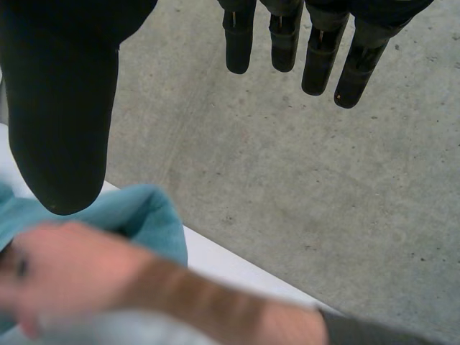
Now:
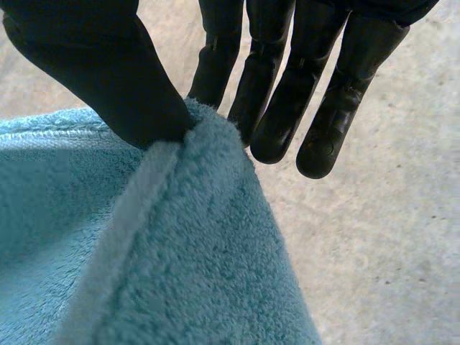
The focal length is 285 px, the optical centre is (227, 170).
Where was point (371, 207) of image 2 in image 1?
[419, 185]
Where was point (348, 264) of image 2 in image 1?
[384, 237]
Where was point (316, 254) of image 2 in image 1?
[353, 224]
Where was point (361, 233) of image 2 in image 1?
[404, 210]
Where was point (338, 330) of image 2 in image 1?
[363, 296]
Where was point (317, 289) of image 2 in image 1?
[349, 257]
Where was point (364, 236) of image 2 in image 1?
[407, 213]
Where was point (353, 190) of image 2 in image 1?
[402, 166]
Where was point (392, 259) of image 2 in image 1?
[433, 238]
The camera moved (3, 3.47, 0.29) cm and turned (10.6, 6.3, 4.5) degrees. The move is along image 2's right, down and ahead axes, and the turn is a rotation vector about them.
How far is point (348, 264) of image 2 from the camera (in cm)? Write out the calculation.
Same point in image 1: (384, 237)
Lens distortion: small
Corrected for the turn = (384, 237) rotated by (-10.6, -6.3, -4.5) degrees = (360, 279)
Disparity in y = 279 - 264 = 15 px
Pixels from centre = 279 - 170 = 109 px
Depth = (focal length × move down - pixels from centre × move ahead) / disparity = (285 × 3.47 - 109 × 0.29) / 15 = (988.95 - 31.61) / 15 = 957.34 / 15 = 63.8 cm
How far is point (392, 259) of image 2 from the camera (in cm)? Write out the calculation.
Same point in image 1: (433, 238)
Lens distortion: small
Corrected for the turn = (433, 238) rotated by (-10.6, -6.3, -4.5) degrees = (405, 274)
Disparity in y = 274 - 259 = 15 px
Pixels from centre = 274 - 170 = 104 px
Depth = (focal length × move down - pixels from centre × move ahead) / disparity = (285 × 3.47 - 104 × 0.29) / 15 = (988.95 - 30.16) / 15 = 958.79 / 15 = 63.9 cm
